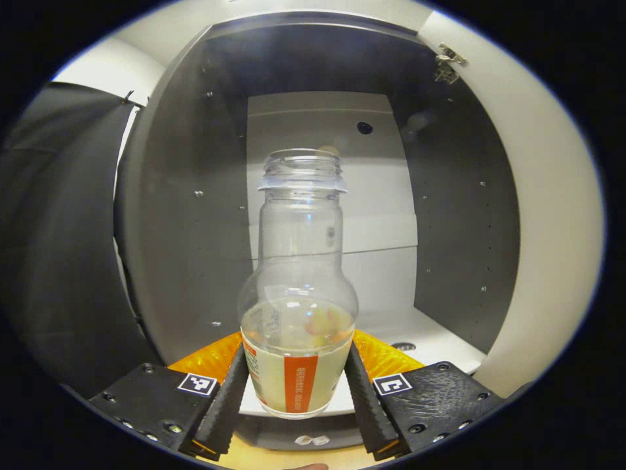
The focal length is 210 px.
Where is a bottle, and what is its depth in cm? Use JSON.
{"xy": [296, 302], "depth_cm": 8.1}
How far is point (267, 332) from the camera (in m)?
0.079
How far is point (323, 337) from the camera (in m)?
0.079
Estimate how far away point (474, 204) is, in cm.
21.9
